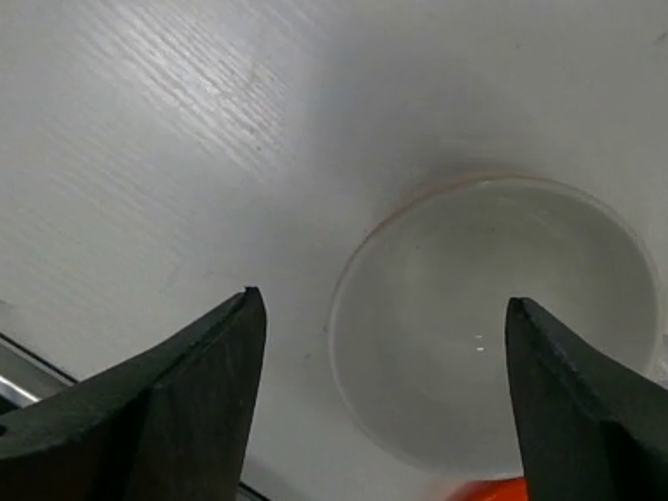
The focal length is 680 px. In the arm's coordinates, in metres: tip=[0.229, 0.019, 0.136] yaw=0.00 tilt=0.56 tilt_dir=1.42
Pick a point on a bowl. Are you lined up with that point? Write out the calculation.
Bowl: at (425, 291)
Spot straight below the gripper: (367, 164)
Error right in the image ~ 0.025 m
Error up in the image ~ -0.056 m
Image right, in the arm's axes = (cos(yaw), sin(yaw)) = (cos(0.00), sin(0.00)) = (1.000, 0.000)
Image up, in the arm's axes = (-sin(yaw), cos(yaw)) = (0.000, 1.000)
Move = error right * image right + error up * image up = 0.025 * (1.000, 0.000) + (-0.056) * (0.000, 1.000) = (0.025, -0.056) m
Target = tip + move = (0.229, 0.019) + (0.025, -0.056) = (0.254, -0.037) m
Distance to move = sqrt(0.025**2 + (-0.056)**2) = 0.061 m
Lined up (within 0.02 m)? 0.061 >= 0.02, so no
